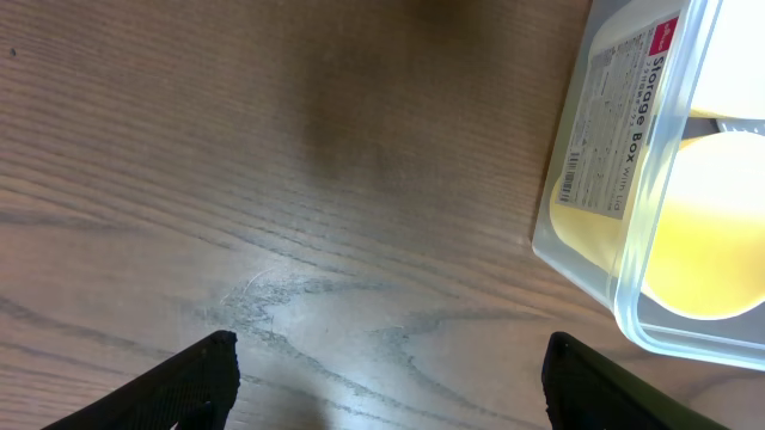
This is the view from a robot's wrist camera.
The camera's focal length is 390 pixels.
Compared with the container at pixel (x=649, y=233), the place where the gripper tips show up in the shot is lower.
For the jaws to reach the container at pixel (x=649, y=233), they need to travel 93 mm right, 6 mm up and 53 mm forward.
